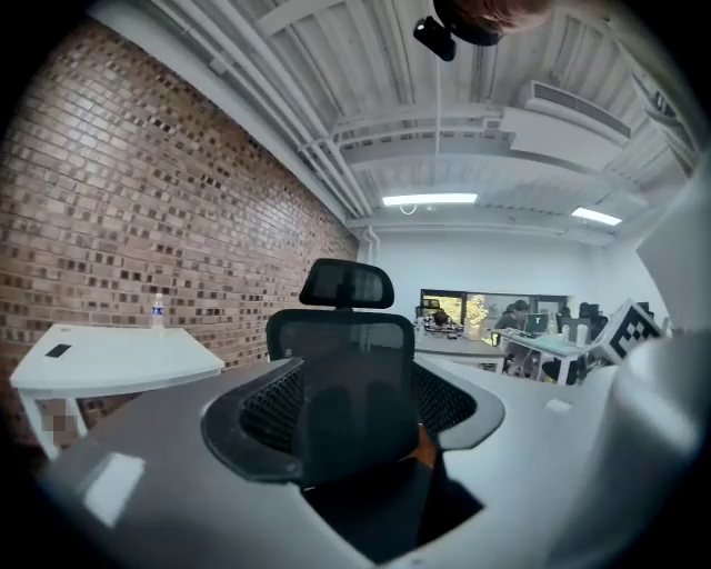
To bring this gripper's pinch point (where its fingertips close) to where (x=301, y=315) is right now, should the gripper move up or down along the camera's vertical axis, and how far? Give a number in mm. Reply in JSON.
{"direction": "down", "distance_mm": 57}

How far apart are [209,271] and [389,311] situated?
3121 mm

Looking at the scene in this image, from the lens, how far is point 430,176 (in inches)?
87.70

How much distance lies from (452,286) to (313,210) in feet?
9.481

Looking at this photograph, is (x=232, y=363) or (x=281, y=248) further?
(x=281, y=248)

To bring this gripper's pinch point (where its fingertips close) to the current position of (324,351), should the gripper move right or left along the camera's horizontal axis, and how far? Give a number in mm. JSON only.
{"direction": "left", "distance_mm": 109}

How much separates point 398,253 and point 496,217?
1998 mm

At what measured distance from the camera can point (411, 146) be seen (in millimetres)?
1593

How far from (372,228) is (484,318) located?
2.931m

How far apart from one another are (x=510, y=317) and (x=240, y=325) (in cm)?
330.7

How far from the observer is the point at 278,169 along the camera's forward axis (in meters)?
1.431

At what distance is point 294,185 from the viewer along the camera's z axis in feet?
5.590

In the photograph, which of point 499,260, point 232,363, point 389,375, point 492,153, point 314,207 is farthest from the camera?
point 499,260

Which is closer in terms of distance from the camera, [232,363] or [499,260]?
[232,363]

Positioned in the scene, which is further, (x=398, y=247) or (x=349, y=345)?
(x=398, y=247)

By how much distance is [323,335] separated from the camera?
0.517 metres

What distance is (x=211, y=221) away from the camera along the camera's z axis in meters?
0.919

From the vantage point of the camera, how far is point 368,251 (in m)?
3.650

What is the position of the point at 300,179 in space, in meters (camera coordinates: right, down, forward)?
(-0.673, -1.191, 1.748)

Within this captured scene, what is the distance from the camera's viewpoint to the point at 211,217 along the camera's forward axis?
3.002ft

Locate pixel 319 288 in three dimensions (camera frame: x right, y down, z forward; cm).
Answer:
(-12.7, 2.7, 54.7)

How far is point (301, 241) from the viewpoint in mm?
1921

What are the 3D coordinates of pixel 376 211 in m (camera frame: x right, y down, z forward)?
(0.340, -1.270, 2.956)

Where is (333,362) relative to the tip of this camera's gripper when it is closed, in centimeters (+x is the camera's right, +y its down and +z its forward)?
(-8.1, 20.2, 37.3)

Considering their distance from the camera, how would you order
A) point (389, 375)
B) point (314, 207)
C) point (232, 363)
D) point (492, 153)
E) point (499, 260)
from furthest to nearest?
point (499, 260) → point (314, 207) → point (492, 153) → point (232, 363) → point (389, 375)

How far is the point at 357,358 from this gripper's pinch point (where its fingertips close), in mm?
455

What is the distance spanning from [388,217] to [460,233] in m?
1.591
